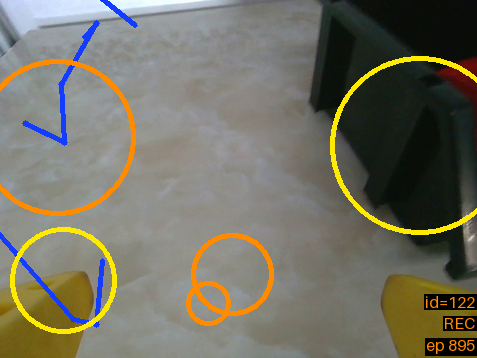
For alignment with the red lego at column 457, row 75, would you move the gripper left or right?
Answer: Right
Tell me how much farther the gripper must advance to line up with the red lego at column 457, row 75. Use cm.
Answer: 10.9 cm
